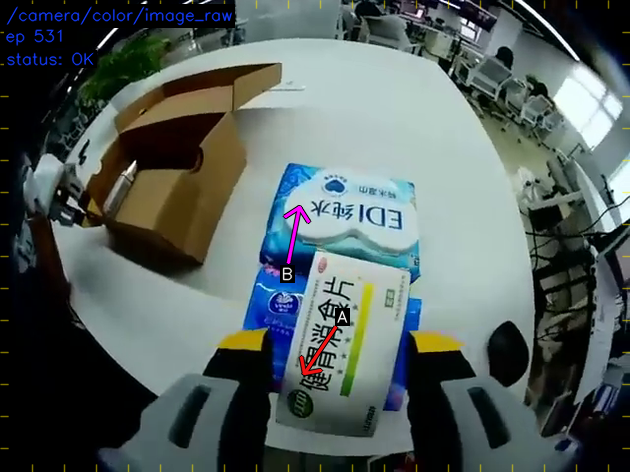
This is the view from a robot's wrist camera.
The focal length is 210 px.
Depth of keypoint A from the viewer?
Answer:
About 10.3cm from the camera.
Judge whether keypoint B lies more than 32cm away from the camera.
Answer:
no
